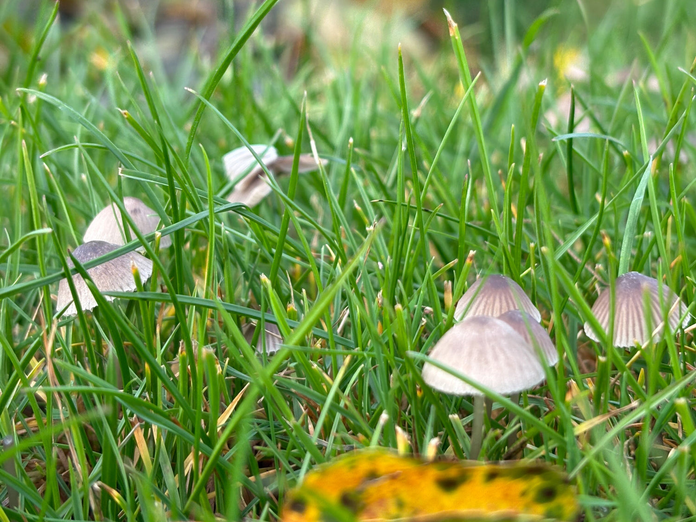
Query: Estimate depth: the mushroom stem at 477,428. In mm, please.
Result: About 175mm
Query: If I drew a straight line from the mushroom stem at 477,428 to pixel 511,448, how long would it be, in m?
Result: About 0.009m
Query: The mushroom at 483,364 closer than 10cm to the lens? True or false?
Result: False
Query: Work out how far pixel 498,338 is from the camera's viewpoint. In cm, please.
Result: About 16.8cm
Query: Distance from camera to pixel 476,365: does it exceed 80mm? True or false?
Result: True
